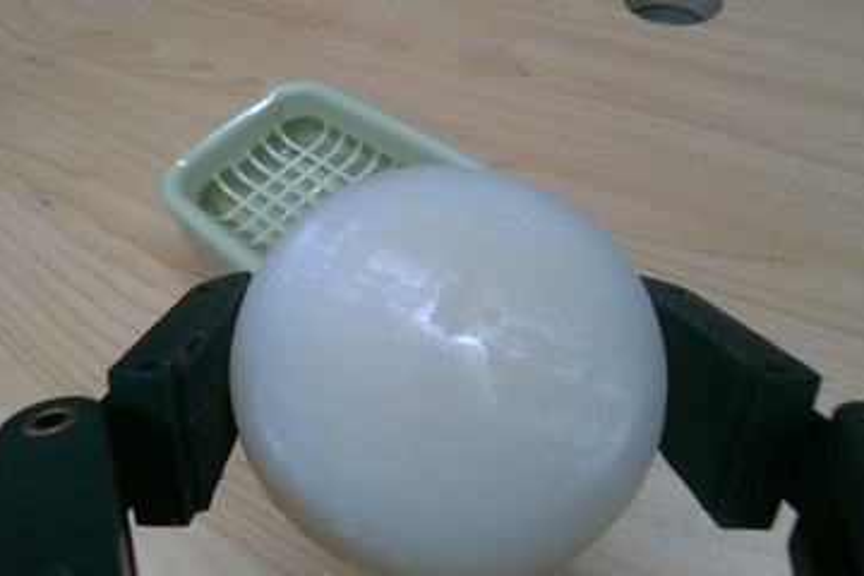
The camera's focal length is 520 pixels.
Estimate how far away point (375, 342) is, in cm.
7.1
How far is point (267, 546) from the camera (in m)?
0.16
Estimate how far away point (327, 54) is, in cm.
29.1
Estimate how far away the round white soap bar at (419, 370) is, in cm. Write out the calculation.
True size ≈ 6.1 cm
Endpoints: (234, 370), (663, 370)
Apparent size = 663 - 234 = 429 px
Distance from the camera = focal length × true size / apparent size = 520 × 6.1 / 429 = 7.4 cm
